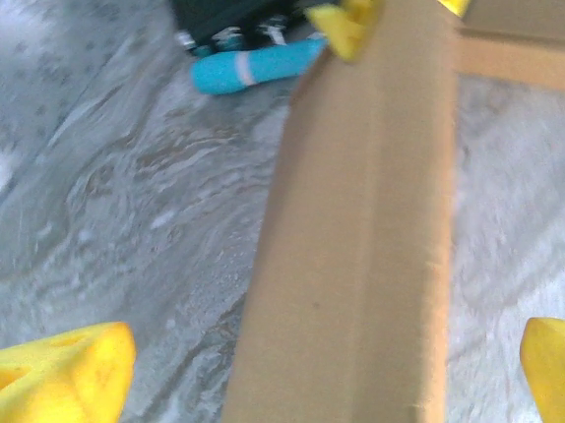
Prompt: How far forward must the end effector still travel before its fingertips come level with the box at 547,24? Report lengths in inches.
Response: ~10.5 inches

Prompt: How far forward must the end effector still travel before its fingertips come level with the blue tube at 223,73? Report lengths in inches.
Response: ~14.6 inches

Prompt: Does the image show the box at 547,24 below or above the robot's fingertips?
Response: above

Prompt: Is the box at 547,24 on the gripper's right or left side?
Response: right

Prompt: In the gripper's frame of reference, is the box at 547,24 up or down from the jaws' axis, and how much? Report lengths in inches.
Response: up by 2.6 inches

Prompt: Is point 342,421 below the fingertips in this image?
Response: yes

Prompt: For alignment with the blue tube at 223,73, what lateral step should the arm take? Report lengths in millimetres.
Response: left by 111 millimetres

